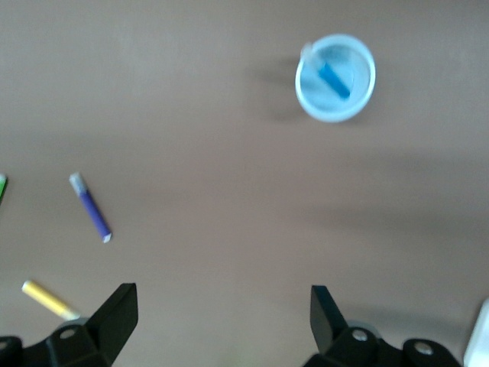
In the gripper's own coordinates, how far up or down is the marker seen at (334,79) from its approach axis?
up 16.7 centimeters
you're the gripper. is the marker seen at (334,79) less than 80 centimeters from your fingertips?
yes
